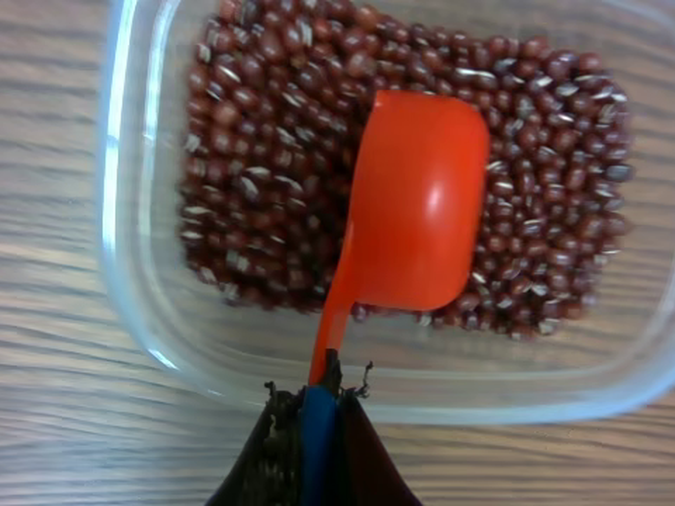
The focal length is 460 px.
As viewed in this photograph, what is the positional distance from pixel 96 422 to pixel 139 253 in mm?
66

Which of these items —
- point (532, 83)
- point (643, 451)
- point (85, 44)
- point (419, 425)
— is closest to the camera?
point (85, 44)

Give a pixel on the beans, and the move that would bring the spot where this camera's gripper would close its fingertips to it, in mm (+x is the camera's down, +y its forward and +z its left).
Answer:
(543, 169), offset (-67, 81, -81)

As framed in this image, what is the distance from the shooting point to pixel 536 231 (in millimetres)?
179

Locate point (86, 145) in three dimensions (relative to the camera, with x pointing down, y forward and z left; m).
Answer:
(-0.037, 0.153, 0.085)

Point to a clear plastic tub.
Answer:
[137, 198]

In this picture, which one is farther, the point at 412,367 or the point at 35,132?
the point at 412,367

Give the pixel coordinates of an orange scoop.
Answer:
(415, 204)

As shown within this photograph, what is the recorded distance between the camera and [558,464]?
209mm

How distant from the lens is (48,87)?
148mm

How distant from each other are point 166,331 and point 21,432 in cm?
6.4

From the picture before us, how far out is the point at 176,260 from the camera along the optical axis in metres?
0.16

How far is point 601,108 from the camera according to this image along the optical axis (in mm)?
177

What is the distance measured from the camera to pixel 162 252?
6.40 inches

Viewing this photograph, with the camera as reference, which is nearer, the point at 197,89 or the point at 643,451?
the point at 197,89

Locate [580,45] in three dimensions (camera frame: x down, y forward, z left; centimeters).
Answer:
(-8.1, 17.9, -9.5)

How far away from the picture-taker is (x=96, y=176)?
0.15 m

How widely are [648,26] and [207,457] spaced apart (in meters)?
0.25

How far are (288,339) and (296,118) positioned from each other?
8.2cm

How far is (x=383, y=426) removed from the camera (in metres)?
0.19
